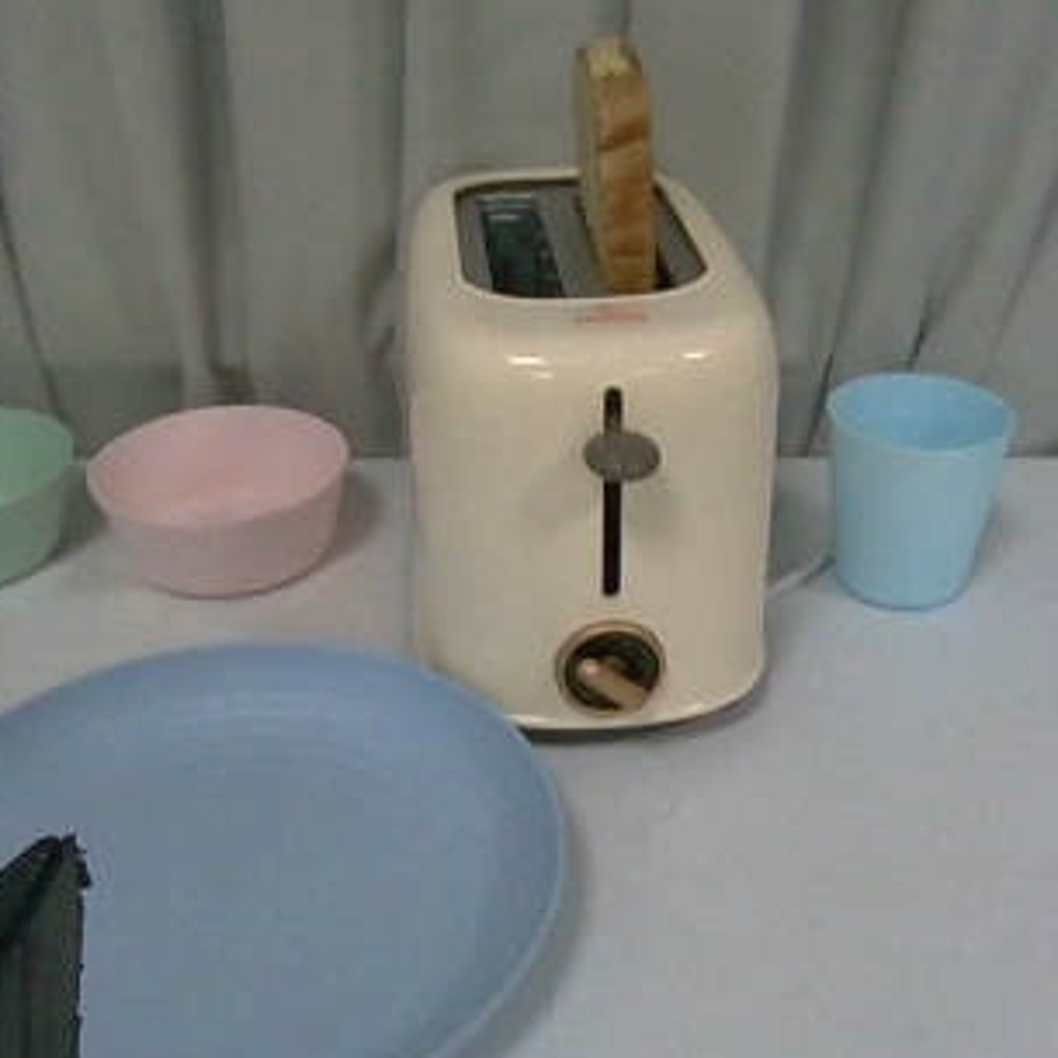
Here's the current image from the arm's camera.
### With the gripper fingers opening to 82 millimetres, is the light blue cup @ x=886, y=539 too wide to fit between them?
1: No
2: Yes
1

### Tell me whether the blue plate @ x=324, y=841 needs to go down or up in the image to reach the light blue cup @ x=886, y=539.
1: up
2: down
1

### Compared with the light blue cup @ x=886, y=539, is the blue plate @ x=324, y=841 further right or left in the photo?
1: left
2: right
1

